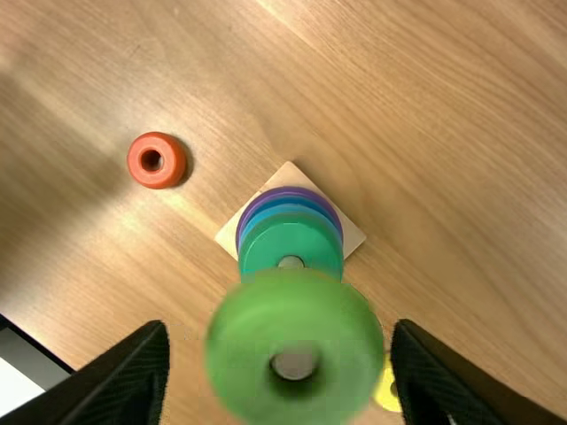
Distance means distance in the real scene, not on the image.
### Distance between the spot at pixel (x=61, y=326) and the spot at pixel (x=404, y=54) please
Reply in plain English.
My estimate is 14.3 inches.

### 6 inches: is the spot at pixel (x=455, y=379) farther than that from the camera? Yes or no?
No

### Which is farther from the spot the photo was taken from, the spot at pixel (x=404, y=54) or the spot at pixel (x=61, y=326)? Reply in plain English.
The spot at pixel (x=61, y=326) is farther.

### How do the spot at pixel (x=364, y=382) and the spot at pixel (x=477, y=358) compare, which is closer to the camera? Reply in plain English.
The nearer one is the spot at pixel (x=364, y=382).

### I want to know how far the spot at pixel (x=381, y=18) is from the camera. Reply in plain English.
Roughly 10.1 inches from the viewpoint.

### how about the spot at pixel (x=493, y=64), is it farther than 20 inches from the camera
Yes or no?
No

